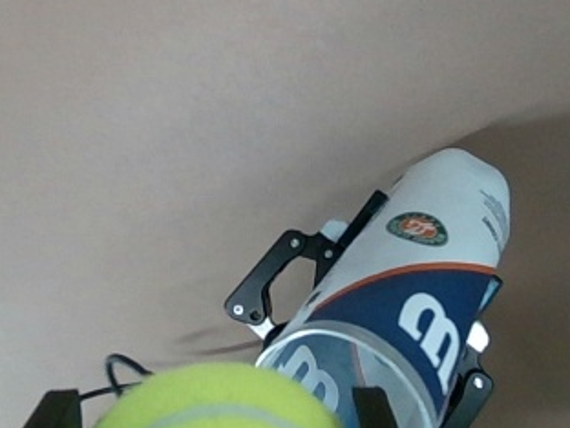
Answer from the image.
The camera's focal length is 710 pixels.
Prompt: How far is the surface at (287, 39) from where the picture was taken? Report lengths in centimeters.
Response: 46.6

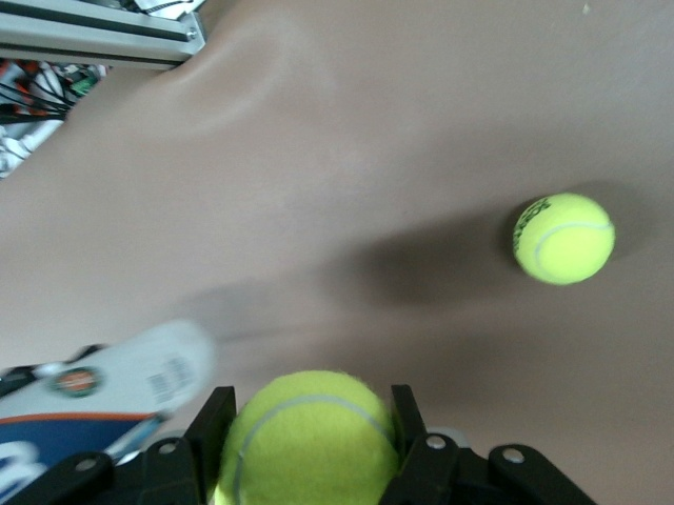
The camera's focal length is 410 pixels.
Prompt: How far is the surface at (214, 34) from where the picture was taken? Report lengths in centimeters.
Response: 44.6

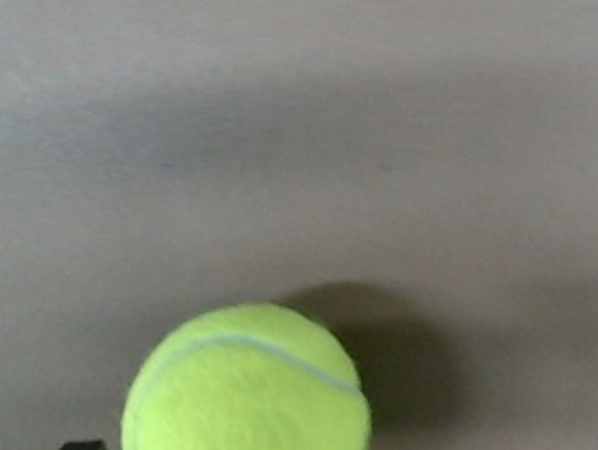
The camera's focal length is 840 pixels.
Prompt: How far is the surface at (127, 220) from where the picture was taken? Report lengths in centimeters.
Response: 27.7

